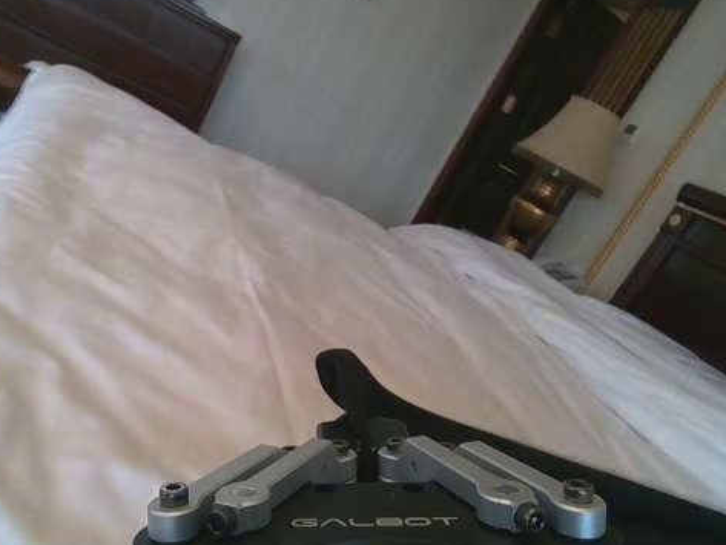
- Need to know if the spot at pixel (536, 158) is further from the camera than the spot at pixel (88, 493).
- Yes.
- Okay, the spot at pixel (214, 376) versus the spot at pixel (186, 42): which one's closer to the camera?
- The spot at pixel (214, 376).
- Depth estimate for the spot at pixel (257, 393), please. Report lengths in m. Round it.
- About 0.5 metres.
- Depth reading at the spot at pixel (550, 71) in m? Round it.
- About 3.7 metres.
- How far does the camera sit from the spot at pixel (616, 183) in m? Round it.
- About 2.7 metres.
